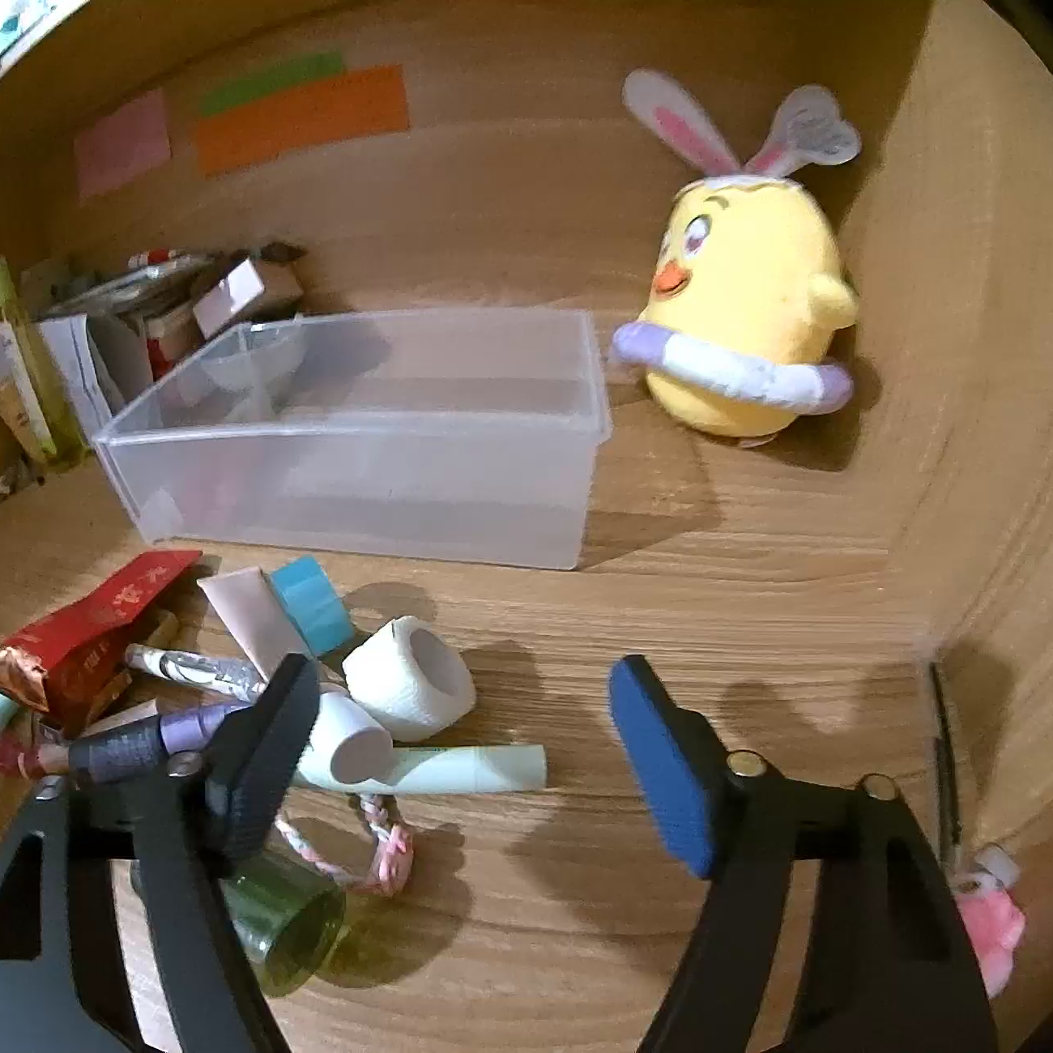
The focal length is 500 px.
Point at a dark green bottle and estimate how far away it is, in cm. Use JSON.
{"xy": [283, 931], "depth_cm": 8.9}
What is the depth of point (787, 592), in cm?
20.0
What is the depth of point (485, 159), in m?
0.312
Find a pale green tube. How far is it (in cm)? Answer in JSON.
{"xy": [462, 769], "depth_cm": 14.6}
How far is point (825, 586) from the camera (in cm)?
19.9
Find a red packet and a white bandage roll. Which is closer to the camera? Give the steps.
Red packet: at (97, 633), depth ≈ 17.0 cm
White bandage roll: at (409, 676), depth ≈ 14.5 cm
Depths: 14.5 < 17.0
Closer to the camera: white bandage roll
